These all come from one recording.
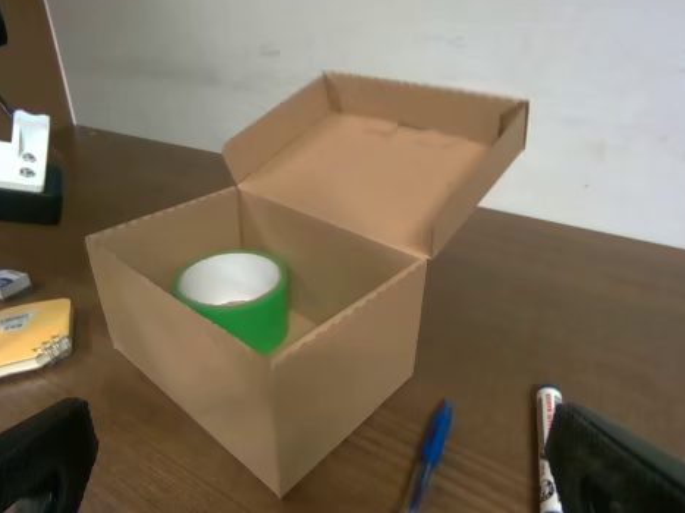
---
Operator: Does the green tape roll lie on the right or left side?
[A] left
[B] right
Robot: A
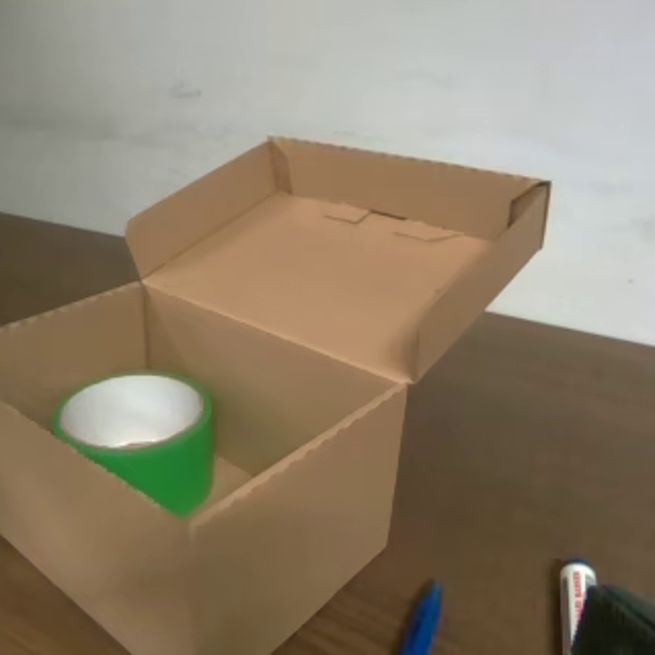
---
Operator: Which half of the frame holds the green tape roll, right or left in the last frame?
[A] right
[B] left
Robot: B
